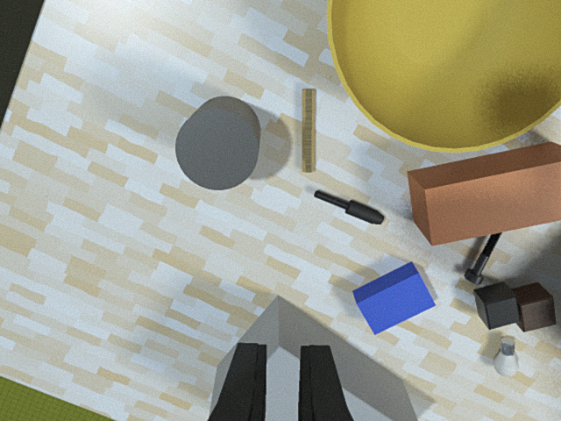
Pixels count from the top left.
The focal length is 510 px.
I want the one farther from the camera, the block near (487,194) or the box near (354,368). Tell me briefly.
The box, it's more distant.

Work out how far the plug near (352,208) is from the camera's viewpoint. Tell me briefly.
The camera is 41.4 centimetres from the plug near (352,208).

Kindly provide the distance between point (539,321) and the block near (487,194). Tell me briefly.
Roughly 14.1 centimetres.

distance camera the bolt near (482,260)
Tell me briefly.
Depth: 43.2 centimetres.

